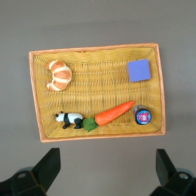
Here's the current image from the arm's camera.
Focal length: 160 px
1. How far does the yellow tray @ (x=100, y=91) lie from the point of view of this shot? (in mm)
553 mm
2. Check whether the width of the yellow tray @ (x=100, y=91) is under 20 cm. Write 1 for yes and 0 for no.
0
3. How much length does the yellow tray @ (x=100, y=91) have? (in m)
0.394 m
